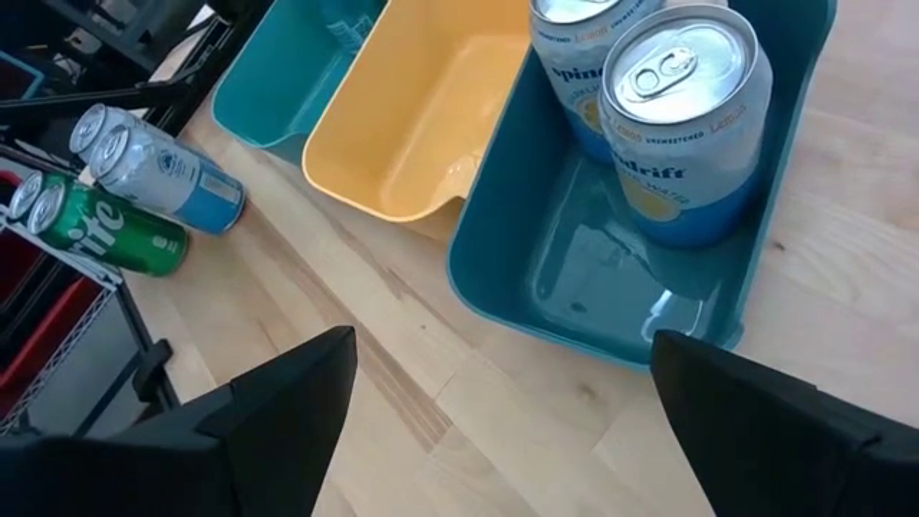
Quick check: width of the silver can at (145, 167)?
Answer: roughly 6.4 centimetres
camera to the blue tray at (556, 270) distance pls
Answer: Its depth is about 30.2 centimetres.
